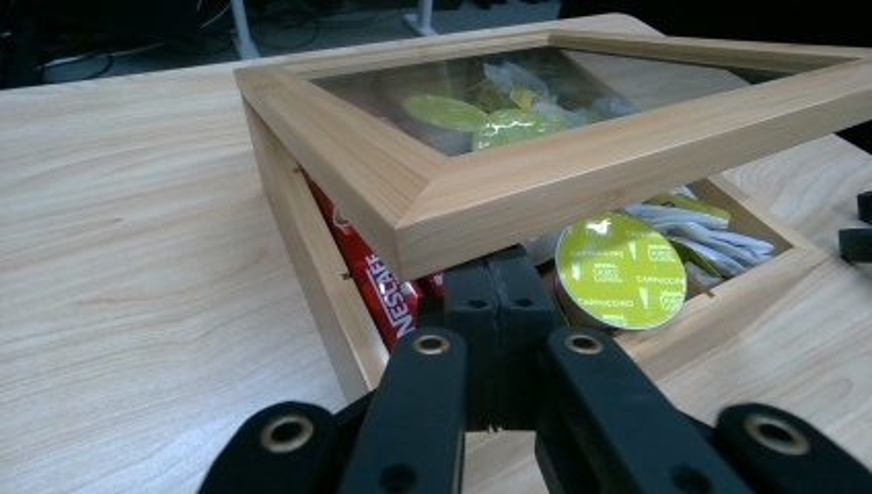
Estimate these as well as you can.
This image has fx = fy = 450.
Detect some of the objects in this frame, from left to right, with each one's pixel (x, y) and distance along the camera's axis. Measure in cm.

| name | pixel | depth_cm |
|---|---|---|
| black plastic part | [284, 447] | 6.6 |
| red coffee packet | [391, 303] | 17.4 |
| black plastic part | [412, 433] | 6.6 |
| black plastic part | [632, 439] | 6.4 |
| black plastic part | [776, 449] | 6.4 |
| black plastic part | [856, 243] | 31.4 |

